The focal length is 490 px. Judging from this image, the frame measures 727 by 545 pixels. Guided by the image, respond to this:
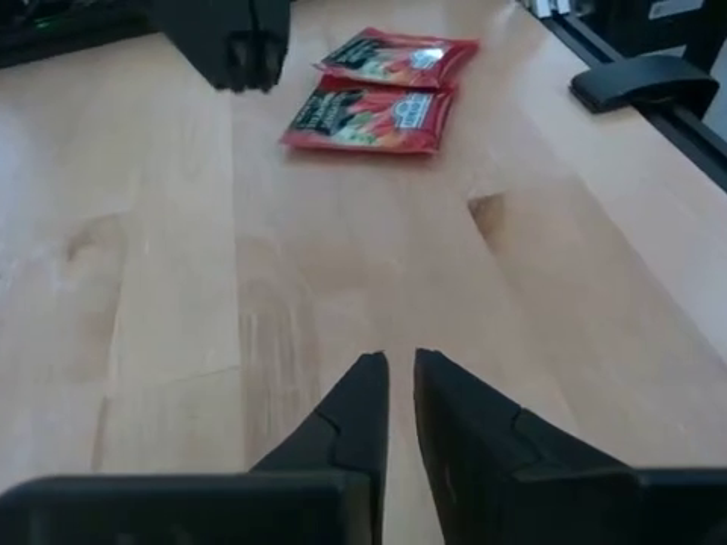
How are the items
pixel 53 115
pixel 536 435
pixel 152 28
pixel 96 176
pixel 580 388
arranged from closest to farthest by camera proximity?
pixel 536 435
pixel 580 388
pixel 96 176
pixel 53 115
pixel 152 28

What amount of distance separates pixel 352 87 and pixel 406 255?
0.397 ft

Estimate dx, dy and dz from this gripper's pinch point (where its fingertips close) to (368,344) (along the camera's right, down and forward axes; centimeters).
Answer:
(-0.5, 0.3, 5.0)

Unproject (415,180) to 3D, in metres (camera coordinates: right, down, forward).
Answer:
(0.022, -0.039, 0.211)

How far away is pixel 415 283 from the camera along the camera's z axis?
17.4 cm

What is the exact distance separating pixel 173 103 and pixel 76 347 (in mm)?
167

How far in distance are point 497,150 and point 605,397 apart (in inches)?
4.65

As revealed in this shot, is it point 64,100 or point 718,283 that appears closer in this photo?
point 718,283

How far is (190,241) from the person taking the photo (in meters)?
0.204

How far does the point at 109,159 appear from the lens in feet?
0.829

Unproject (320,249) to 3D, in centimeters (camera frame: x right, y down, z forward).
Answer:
(-1.7, -0.9, 19.1)

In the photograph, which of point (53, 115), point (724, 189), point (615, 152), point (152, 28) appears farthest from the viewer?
point (152, 28)

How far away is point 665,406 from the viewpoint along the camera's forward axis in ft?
0.444

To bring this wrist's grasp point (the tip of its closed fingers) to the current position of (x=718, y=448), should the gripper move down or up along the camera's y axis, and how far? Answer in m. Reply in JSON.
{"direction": "down", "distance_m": 0.025}

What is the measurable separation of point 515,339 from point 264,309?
0.086 m

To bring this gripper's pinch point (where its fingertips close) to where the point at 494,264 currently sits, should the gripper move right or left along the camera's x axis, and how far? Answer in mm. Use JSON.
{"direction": "right", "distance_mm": 39}

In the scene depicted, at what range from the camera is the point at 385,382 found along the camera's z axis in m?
0.089

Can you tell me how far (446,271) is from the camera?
17.6 cm

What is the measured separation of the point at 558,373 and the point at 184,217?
6.38 inches

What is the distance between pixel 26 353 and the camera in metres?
0.175

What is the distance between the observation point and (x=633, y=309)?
0.513ft

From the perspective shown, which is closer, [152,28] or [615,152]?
[615,152]

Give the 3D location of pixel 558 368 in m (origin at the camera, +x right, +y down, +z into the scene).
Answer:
(0.058, 0.028, 0.146)

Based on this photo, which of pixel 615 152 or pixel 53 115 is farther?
pixel 53 115

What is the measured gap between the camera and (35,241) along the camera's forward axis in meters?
0.217

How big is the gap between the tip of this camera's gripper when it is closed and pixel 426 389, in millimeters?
20

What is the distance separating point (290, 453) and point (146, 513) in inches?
1.12
